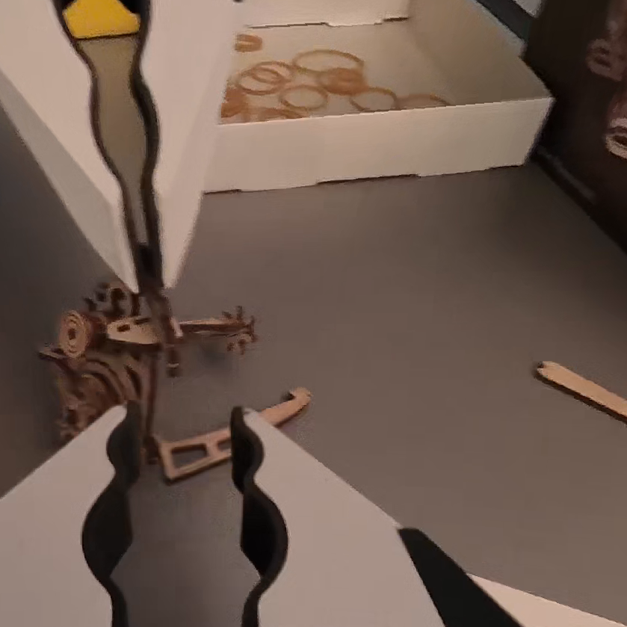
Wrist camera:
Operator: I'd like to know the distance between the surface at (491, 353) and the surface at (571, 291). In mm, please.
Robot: Close to 57 mm.
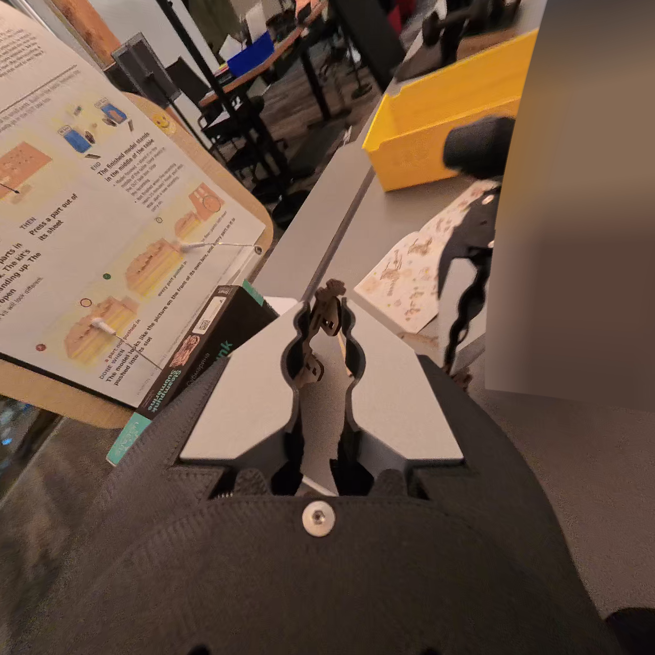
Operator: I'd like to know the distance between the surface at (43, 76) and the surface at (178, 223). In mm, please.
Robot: Close to 168 mm.
